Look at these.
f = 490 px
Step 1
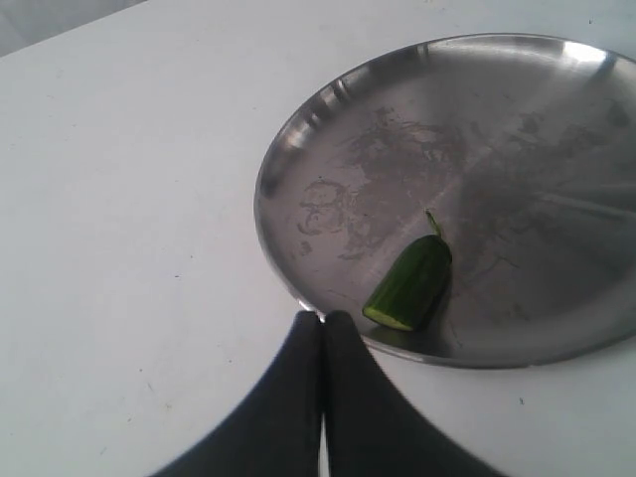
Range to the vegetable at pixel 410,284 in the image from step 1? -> Its depth is about 20.8 cm.
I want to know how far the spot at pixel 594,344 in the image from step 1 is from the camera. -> 19.8 cm from the camera.
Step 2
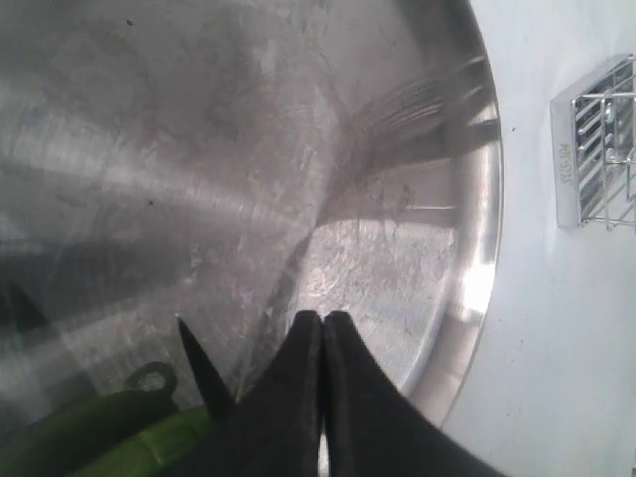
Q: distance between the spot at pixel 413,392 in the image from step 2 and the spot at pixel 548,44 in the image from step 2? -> Roughly 24.3 cm.
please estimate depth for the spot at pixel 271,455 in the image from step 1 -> 6.3 cm or so.
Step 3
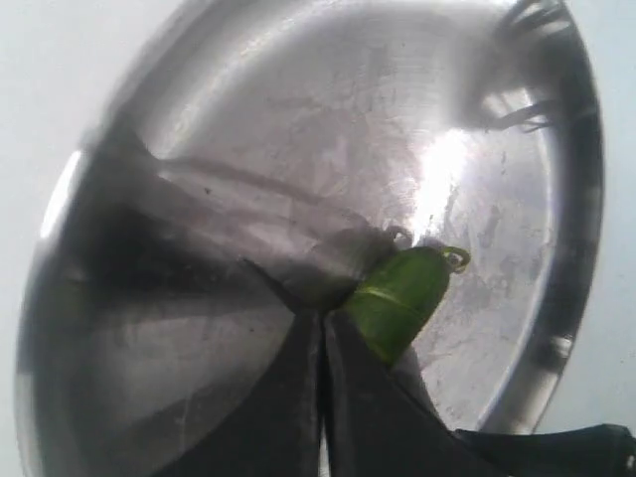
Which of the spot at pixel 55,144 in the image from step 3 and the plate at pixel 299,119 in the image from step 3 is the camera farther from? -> Probably the plate at pixel 299,119 in the image from step 3.
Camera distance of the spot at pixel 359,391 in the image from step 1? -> Close to 8.1 cm.
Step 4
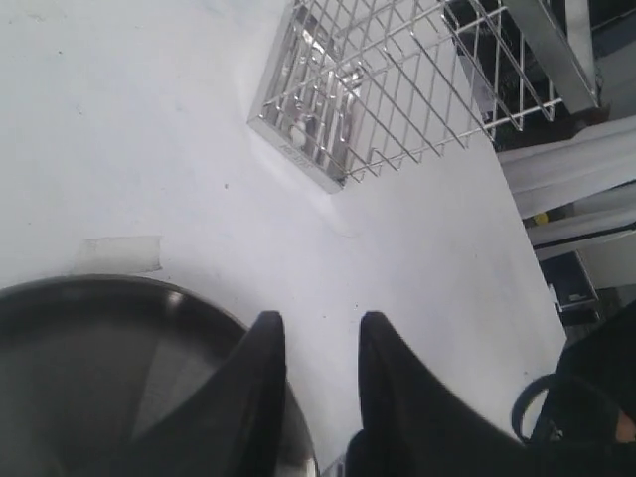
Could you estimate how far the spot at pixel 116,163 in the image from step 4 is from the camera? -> About 27.1 cm from the camera.
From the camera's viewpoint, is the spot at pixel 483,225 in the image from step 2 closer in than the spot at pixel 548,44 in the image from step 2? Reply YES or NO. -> YES
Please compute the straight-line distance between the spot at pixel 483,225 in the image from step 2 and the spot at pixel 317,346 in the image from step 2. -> Around 20.8 cm, point to point.
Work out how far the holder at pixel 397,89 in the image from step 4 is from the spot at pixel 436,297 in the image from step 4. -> Just about 23.9 cm.
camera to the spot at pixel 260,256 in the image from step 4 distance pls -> Close to 33.1 cm.
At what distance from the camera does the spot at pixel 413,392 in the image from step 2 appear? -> It's about 24.2 cm away.
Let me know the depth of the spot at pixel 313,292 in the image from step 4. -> 36.0 cm.
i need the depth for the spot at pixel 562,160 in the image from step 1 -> Roughly 27.5 cm.
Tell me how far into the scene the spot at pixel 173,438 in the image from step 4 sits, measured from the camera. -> Maybe 7.0 cm.
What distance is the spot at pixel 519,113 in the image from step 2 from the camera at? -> 30.7 cm, roughly.
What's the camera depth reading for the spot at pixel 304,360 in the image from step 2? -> About 9.1 cm.
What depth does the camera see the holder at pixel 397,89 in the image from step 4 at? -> 56.2 cm.
